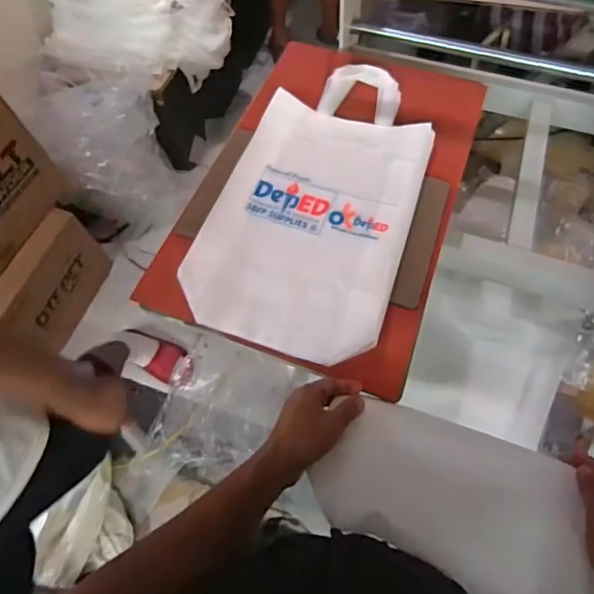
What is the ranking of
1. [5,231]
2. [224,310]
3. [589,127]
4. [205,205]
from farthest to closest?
[5,231] > [589,127] > [205,205] > [224,310]

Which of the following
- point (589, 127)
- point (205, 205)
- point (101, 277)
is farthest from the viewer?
point (101, 277)

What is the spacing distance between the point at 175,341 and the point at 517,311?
1002 millimetres

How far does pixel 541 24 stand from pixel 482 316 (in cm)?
153.5

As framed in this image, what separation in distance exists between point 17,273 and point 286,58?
97.9cm

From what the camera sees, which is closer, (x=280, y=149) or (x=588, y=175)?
(x=280, y=149)

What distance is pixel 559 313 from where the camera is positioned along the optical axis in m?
0.948

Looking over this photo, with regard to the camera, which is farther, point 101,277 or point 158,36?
point 101,277

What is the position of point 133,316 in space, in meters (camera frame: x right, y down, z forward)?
(-0.564, 0.046, 1.771)

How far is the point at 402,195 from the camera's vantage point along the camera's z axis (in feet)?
2.429

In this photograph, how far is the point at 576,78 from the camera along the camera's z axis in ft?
3.545

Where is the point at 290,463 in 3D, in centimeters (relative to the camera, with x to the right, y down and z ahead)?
(-0.5, 16.4, 55.3)

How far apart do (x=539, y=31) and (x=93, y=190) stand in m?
1.842

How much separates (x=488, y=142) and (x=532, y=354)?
1.031 metres

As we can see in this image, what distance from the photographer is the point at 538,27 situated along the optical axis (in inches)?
70.82

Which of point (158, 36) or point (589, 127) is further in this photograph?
point (158, 36)

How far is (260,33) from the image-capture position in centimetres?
204.4

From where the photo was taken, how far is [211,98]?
1.910m

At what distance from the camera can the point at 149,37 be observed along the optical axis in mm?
1424

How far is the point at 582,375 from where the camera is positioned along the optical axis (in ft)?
3.070

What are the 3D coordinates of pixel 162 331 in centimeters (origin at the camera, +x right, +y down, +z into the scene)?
(-40.7, 8.5, 156.6)

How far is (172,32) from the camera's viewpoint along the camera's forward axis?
1.439 m

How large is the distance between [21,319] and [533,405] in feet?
4.325
